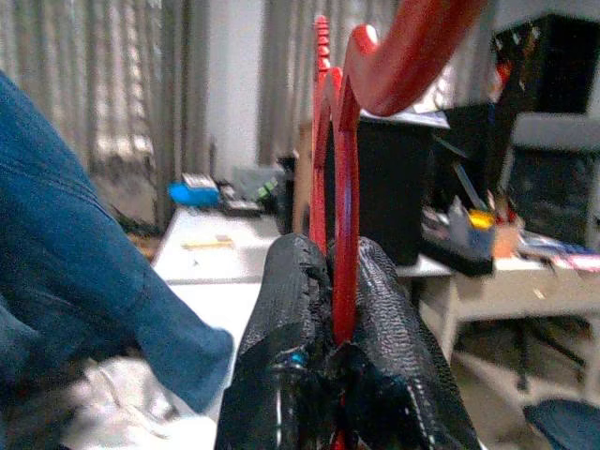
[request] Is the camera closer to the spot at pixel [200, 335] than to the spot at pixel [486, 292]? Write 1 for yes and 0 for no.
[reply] 1
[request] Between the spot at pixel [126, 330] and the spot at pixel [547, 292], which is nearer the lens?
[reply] The spot at pixel [126, 330].
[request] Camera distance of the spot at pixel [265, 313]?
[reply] ~6.5 cm.
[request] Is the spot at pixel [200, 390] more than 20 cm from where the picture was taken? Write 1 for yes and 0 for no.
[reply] 1
